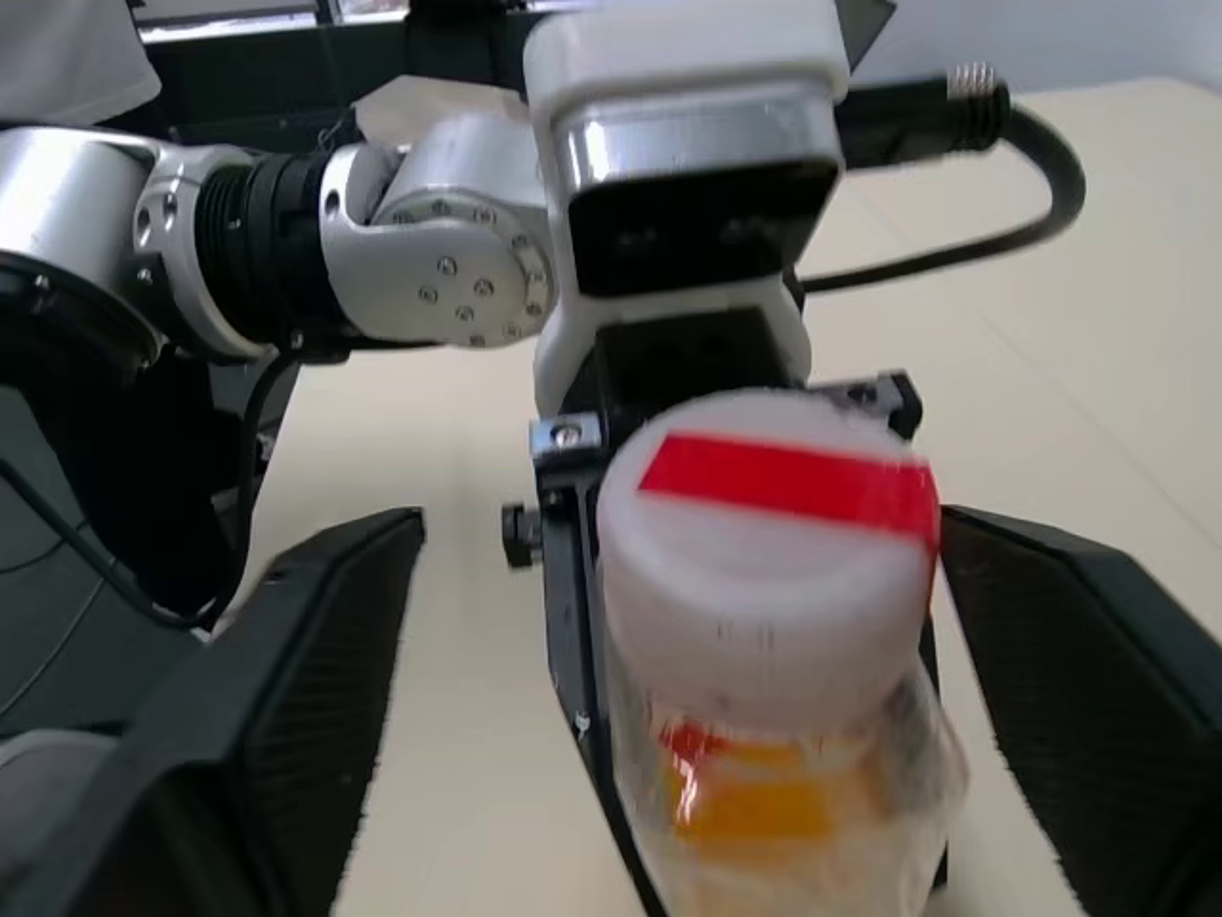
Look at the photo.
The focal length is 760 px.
[INFO] the white cap span across (millimeters): 39
